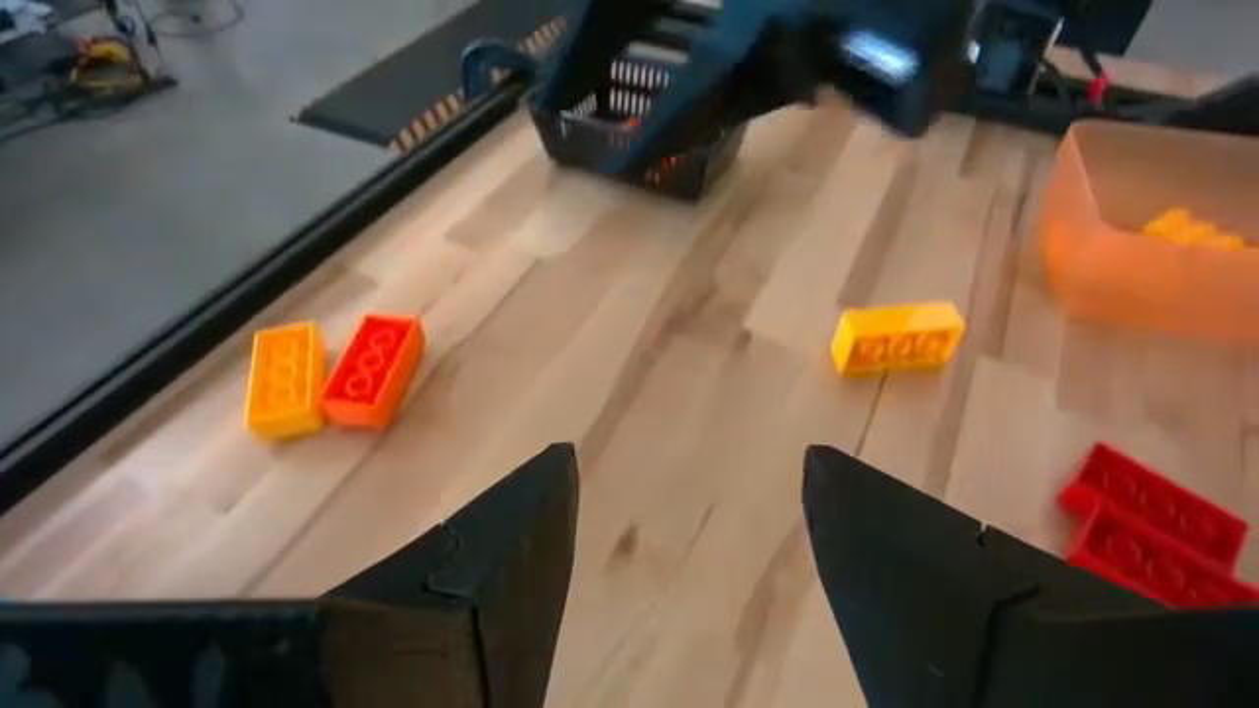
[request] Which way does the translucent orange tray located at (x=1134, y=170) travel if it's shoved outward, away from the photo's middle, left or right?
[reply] Right.
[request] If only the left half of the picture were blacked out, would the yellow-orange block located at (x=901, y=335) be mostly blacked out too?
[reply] No.
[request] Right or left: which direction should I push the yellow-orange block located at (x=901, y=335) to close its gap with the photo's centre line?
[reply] Left.
